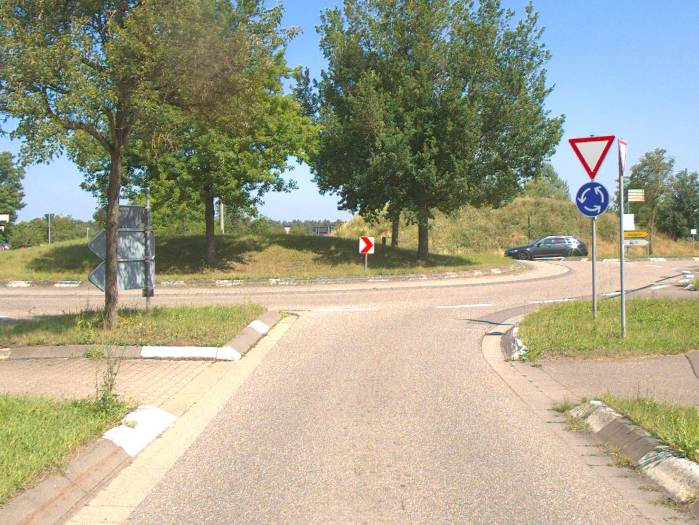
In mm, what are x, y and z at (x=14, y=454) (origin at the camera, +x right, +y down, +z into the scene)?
(-2051, 1121, 5281)

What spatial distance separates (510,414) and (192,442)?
2.97 meters

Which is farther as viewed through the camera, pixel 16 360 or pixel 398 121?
pixel 398 121

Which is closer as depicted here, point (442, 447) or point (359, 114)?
point (442, 447)

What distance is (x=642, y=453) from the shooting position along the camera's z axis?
6.26 metres

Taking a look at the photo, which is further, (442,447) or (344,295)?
(344,295)

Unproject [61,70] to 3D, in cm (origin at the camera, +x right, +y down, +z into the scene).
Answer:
(-348, -222, 1034)

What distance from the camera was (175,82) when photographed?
427 inches

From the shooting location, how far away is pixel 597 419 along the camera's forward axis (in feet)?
24.5

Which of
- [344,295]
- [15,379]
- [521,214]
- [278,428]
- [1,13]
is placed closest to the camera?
[278,428]

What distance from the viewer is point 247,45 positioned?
39.7ft

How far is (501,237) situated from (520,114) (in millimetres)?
34297

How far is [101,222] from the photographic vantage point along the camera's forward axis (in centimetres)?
1273

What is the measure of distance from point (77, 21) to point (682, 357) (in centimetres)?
907

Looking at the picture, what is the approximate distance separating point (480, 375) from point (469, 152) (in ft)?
60.7

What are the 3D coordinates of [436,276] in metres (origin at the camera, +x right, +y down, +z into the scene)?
(2.83, 0.42, 27.52)

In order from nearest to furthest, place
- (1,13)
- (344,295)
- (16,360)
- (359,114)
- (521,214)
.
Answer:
(1,13) → (16,360) → (344,295) → (359,114) → (521,214)

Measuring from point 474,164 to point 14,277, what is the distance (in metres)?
15.0

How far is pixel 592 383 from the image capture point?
9.67 meters

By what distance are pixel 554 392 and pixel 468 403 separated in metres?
1.23

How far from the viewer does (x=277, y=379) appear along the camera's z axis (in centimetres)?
973

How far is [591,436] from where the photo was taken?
7.09m

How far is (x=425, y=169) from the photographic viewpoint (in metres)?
28.0
